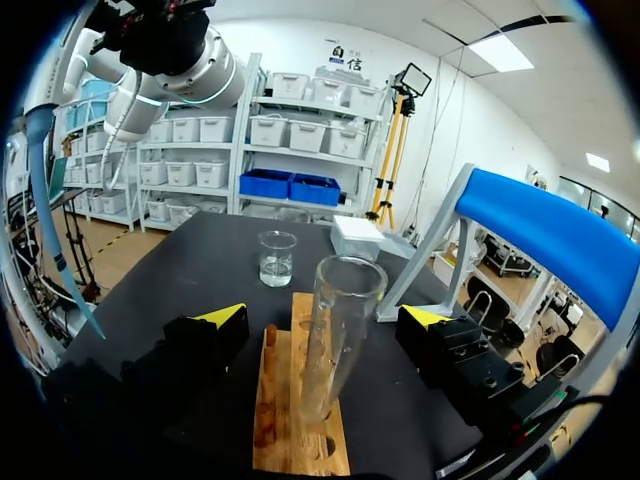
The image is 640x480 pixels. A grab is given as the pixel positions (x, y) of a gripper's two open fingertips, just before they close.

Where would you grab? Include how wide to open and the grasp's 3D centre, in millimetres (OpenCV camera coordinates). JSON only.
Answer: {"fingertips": [[252, 252], [300, 256]], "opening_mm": 85, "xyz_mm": [-84, 36, 361]}

